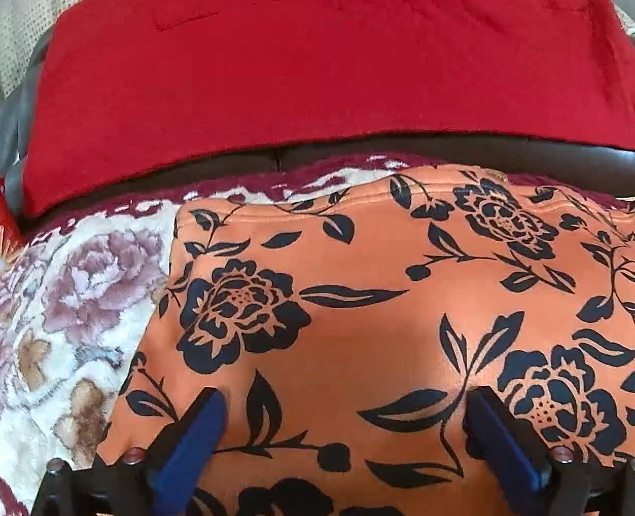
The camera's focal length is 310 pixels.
How far from the camera would you say the red cloth located at [321, 72] is, in centimeters?
about 32.6 centimeters
How far is the spot at pixel [477, 215] located from the spot at pixel [222, 388], in centimeters?
about 16.2 centimeters
The spot at pixel [425, 307] — depth, in centimeters?
about 11.9 centimeters
Looking at this photo, is the spot at pixel [501, 80] farther from the camera than the spot at pixel [577, 287]?
yes
Is the gap between the camera and the spot at pixel [222, 388] smaller than 20 centimeters?
yes
